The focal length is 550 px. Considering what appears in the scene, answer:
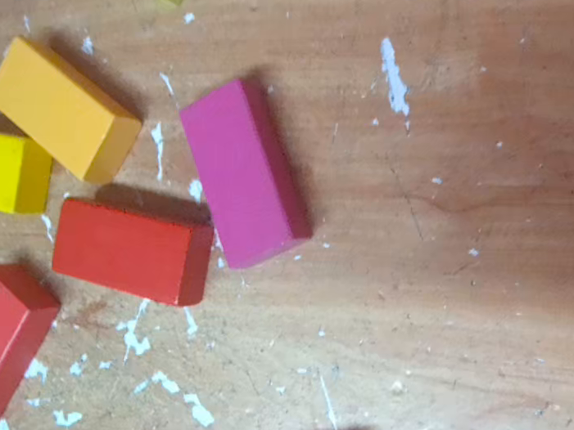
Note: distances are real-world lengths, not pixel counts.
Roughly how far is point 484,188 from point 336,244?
0.193 feet

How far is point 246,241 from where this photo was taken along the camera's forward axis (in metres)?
0.210

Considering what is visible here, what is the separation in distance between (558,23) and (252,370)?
0.543 feet

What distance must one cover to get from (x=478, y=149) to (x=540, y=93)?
28 millimetres

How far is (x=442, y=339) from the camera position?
188mm

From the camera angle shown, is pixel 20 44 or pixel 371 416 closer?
pixel 371 416

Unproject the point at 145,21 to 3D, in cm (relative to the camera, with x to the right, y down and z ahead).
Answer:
(-5.4, -7.5, 25.4)

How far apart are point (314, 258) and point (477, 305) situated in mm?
65

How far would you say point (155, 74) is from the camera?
0.251 metres

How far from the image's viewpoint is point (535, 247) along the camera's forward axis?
17.4 centimetres

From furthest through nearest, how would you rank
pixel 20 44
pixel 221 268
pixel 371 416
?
pixel 20 44 > pixel 221 268 > pixel 371 416

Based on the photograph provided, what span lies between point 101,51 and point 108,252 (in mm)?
83

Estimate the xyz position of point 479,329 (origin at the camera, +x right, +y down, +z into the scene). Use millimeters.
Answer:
(67, 37, 182)

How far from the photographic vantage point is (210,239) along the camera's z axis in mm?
232

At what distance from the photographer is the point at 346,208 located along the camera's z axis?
20.8cm

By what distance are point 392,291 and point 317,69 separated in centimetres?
8.5

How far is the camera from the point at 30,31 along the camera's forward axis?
0.280 m

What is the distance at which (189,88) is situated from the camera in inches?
9.61

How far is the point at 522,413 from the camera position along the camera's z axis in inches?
6.82

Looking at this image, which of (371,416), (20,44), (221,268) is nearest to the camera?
(371,416)

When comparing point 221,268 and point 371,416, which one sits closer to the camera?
point 371,416

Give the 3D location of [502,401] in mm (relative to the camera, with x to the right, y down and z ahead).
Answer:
(74, 60, 177)

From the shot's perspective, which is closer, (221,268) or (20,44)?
(221,268)
